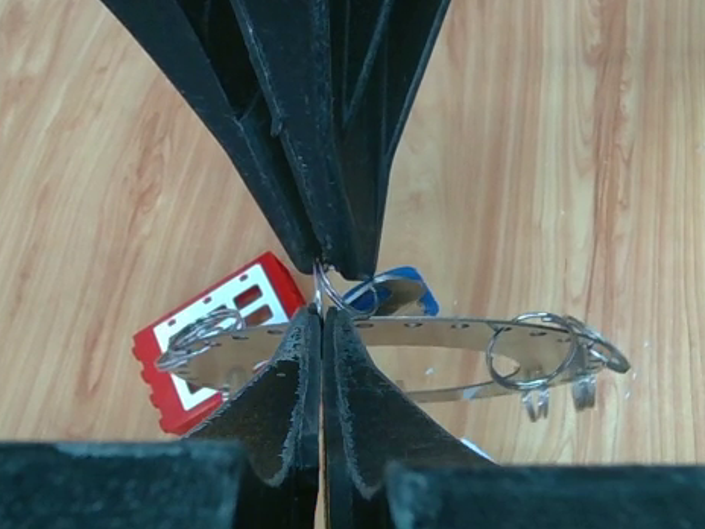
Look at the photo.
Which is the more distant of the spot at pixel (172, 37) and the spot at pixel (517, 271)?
the spot at pixel (517, 271)
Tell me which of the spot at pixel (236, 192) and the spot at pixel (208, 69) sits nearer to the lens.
the spot at pixel (208, 69)
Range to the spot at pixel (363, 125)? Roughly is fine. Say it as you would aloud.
one hundred thirty-eight millimetres
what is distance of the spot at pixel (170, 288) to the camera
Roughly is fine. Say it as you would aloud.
four hundred twenty-three millimetres
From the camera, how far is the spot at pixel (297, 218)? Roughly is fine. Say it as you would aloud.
one hundred forty-five millimetres
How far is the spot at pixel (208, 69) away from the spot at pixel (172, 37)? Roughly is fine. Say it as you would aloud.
nine millimetres
